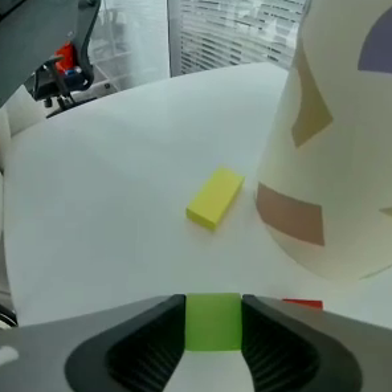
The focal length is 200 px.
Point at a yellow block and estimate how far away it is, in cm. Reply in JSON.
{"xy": [216, 197], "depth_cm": 17.5}
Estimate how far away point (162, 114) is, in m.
0.277
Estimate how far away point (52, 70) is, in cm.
94.2
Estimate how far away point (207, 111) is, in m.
0.289
